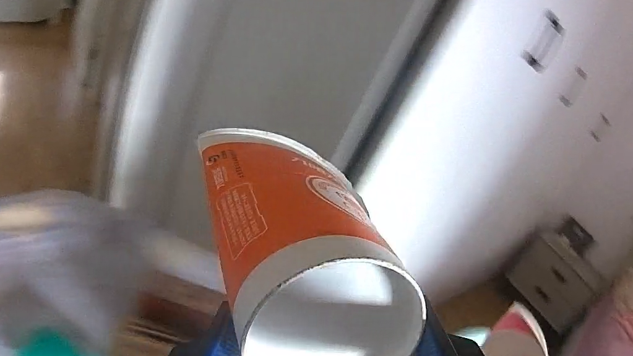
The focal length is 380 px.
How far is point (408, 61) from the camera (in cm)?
48.5
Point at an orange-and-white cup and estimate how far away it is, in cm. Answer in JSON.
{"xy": [328, 308], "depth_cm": 10.0}
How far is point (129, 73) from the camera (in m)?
0.793
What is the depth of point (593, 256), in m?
1.878
